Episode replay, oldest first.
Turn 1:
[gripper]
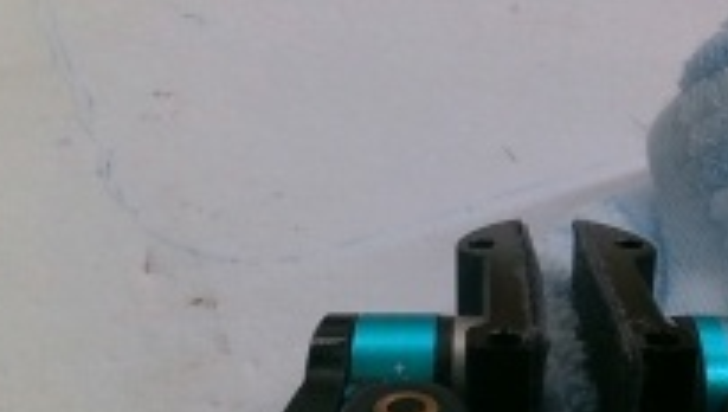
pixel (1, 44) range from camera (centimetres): 21.0
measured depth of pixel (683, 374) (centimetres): 7.4
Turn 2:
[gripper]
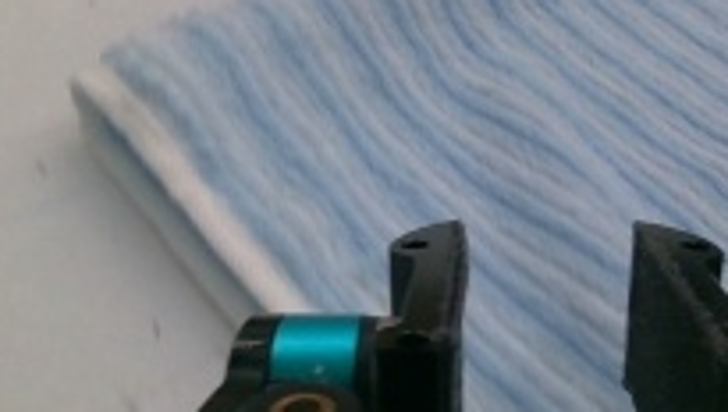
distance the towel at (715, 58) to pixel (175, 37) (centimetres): 17.6
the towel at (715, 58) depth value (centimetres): 25.7
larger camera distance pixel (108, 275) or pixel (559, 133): pixel (559, 133)
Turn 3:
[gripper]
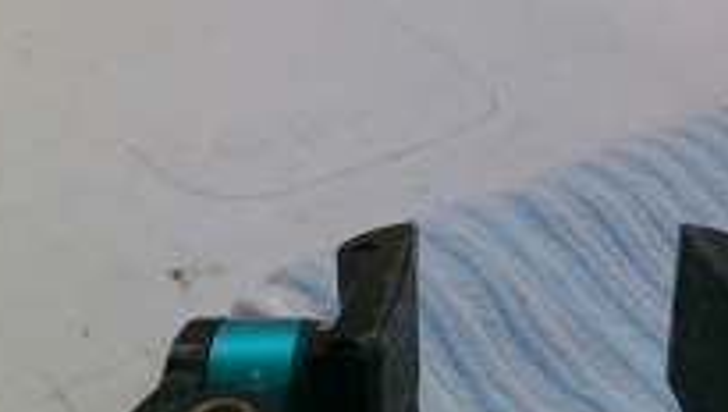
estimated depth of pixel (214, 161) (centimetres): 24.1
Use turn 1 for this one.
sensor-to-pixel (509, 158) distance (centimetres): 19.4
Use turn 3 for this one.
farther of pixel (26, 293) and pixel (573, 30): pixel (573, 30)
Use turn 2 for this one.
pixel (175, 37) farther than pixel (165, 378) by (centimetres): 5.6
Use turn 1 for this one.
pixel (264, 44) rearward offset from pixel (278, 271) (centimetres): 5.7
